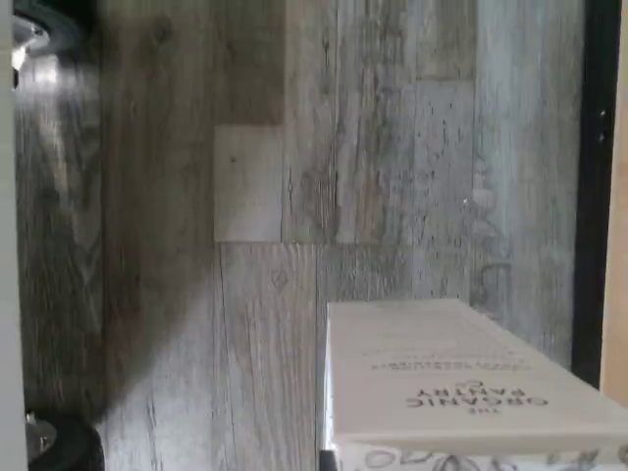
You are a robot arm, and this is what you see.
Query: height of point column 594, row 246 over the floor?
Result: 3.7 cm
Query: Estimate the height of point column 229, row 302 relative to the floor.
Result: 0.0 cm
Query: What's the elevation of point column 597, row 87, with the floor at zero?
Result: 2.8 cm
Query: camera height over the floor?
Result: 54.7 cm
